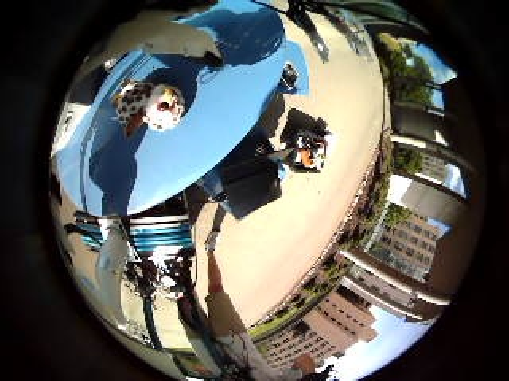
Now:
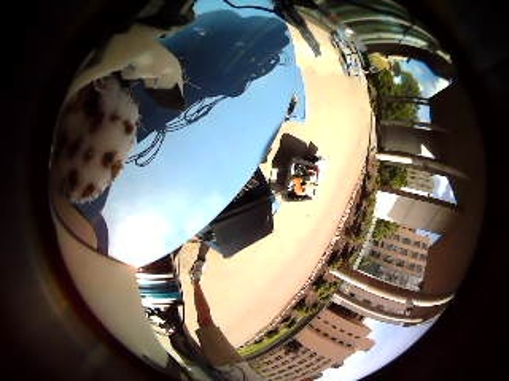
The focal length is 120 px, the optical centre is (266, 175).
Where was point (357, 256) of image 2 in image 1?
[368, 239]
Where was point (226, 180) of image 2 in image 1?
[233, 126]
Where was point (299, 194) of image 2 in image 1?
[307, 166]
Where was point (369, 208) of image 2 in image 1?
[382, 191]
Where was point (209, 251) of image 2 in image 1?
[223, 220]
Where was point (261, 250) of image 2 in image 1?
[273, 222]
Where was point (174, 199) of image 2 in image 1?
[196, 138]
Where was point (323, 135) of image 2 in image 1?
[332, 111]
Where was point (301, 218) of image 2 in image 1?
[311, 193]
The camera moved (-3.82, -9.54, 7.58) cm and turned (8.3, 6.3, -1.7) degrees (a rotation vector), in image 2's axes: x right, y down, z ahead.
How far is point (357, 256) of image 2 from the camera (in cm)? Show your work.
In image 1: (368, 239)
Lens distortion: too large to triangulate
Depth ≈ 391.3 cm
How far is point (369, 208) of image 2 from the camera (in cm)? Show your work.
In image 1: (382, 191)
Lens distortion: too large to triangulate
Depth ≈ 441.5 cm
